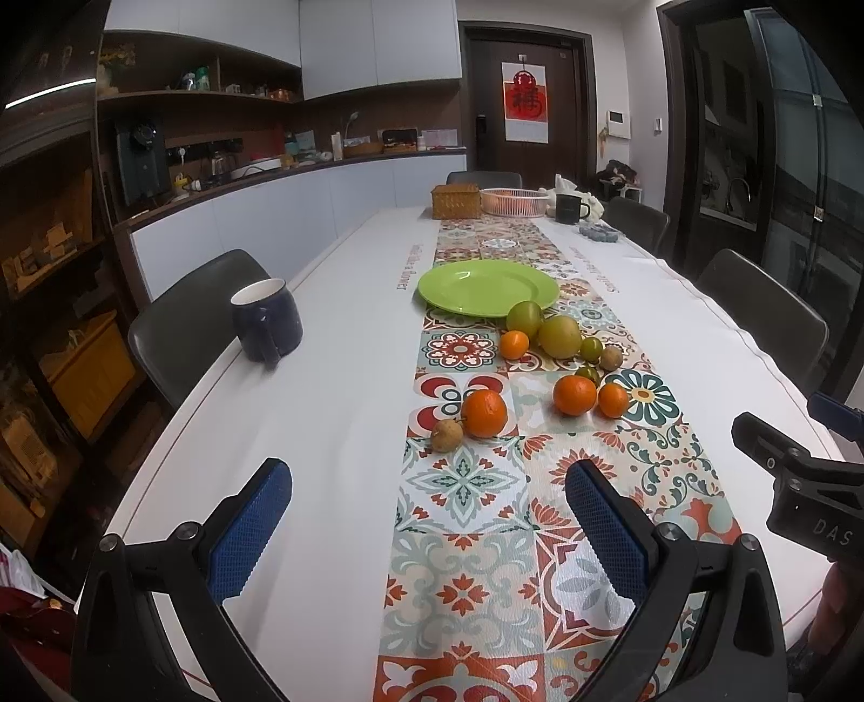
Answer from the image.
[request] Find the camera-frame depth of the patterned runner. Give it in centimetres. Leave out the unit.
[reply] 17.0
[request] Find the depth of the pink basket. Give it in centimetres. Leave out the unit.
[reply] 100.9
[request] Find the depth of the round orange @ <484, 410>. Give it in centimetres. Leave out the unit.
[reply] 27.0
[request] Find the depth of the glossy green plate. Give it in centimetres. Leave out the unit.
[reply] 53.5
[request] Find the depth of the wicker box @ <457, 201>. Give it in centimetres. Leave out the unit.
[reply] 98.4
